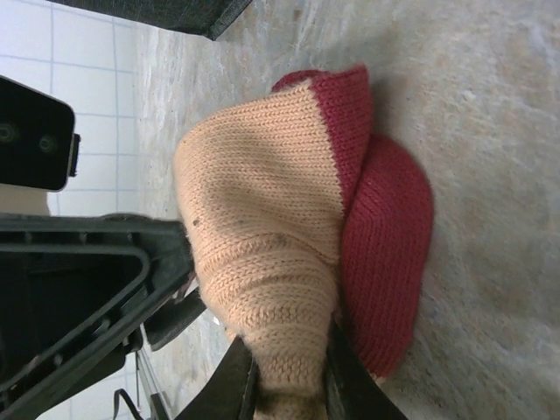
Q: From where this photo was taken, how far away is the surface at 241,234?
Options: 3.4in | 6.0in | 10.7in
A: 3.4in
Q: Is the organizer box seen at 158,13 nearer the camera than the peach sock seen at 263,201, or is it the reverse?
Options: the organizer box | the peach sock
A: the peach sock
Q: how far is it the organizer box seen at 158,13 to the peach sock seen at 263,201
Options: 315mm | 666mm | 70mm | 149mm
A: 149mm
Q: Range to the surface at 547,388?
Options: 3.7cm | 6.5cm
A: 6.5cm
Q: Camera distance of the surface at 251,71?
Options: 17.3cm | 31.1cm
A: 17.3cm
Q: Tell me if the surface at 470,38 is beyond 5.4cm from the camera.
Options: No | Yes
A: Yes
